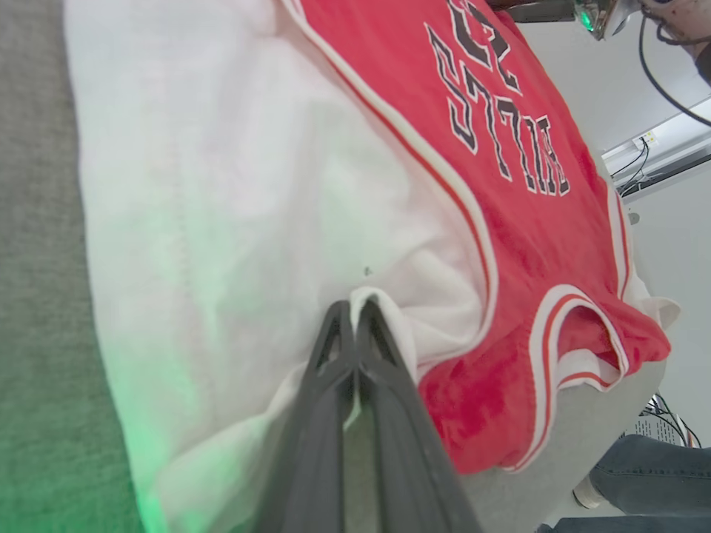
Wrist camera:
Query: Looking at this photo, would you say pixel [112, 473] is nearer to the camera than pixel [306, 273]?
Options: No | Yes
Result: Yes
Query: I want to know how far pixel [69, 126] is from the camera.
Options: 0.079 m | 0.044 m
Result: 0.079 m
Query: Depth estimate for pixel [72, 96], please.
Options: 0.170 m | 0.080 m
Result: 0.080 m
Query: Depth estimate for pixel [547, 286], please.
Options: 0.194 m | 0.089 m
Result: 0.194 m
Query: Distance between pixel [346, 88] and pixel [72, 96] please
Options: 0.130 m | 0.088 m
Result: 0.088 m
Query: I want to know how far pixel [346, 88] is from the camera.
Options: 0.298 m | 0.137 m | 0.063 m
Result: 0.137 m
